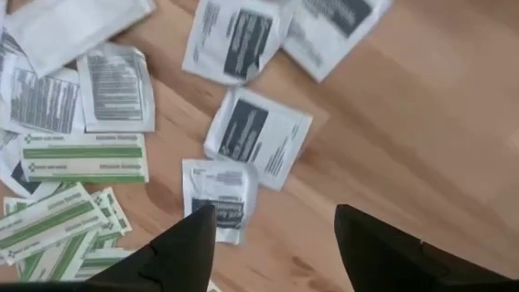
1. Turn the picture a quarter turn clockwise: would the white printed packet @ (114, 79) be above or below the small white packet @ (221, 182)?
Above.
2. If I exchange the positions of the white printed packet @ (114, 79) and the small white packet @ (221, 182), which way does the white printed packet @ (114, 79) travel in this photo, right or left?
Right.
